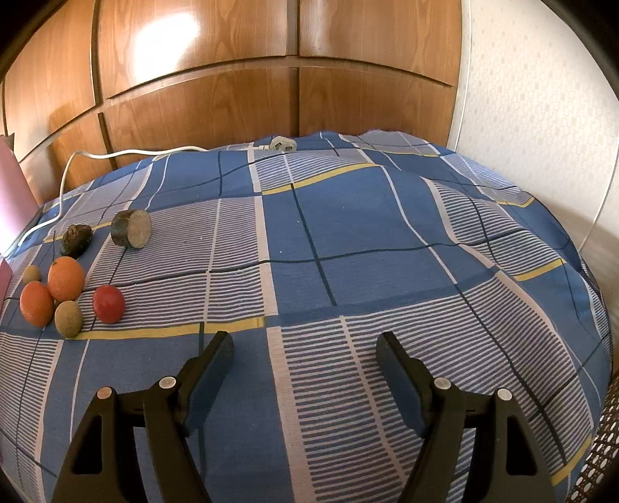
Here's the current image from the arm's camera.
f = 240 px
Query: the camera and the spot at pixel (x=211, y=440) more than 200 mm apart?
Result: No.
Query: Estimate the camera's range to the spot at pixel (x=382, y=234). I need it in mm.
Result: About 189 mm.
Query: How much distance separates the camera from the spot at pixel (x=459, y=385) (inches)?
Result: About 3.8 in.
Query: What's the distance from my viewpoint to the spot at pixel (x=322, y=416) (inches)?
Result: Depth: 3.6 in.
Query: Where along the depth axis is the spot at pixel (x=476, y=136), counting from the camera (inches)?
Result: About 14.7 in from the camera.
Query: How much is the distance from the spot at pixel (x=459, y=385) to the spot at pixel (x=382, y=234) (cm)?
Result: Roughly 13.2 cm in a straight line.
